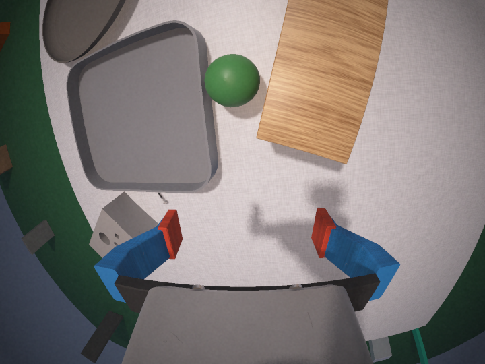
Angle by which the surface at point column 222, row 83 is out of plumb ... 81°
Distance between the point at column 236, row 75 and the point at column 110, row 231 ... 298 mm
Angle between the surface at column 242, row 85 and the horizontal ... 35°
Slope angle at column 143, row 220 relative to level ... 90°
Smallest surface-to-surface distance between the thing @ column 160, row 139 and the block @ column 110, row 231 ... 16 mm
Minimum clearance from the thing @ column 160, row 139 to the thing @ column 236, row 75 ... 6 mm
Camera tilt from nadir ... 27°
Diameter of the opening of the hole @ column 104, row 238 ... 27 mm
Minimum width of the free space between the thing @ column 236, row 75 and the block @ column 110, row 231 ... 229 mm
